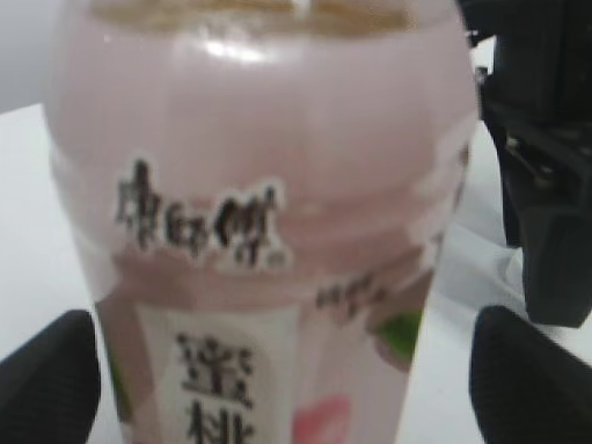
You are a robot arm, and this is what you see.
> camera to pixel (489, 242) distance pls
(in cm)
Roughly 31.5cm.
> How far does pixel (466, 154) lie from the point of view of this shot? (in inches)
Roughly 15.3in.
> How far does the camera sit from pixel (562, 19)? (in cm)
Roughly 20.3cm.
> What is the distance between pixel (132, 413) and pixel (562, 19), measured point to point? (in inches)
Roughly 7.5in.
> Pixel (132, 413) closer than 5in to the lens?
Yes.
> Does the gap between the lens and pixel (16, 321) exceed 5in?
Yes.
